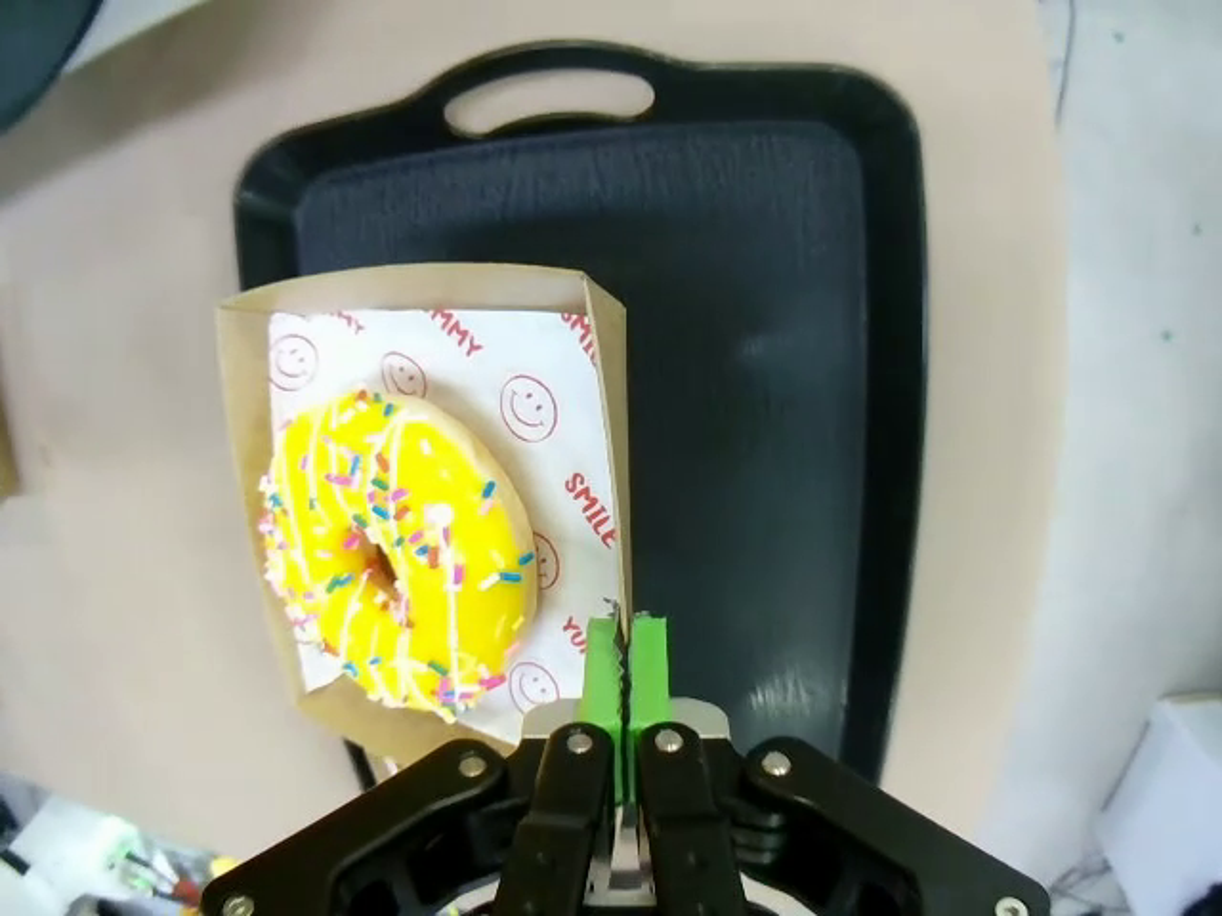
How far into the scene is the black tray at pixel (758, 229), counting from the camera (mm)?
~265 mm
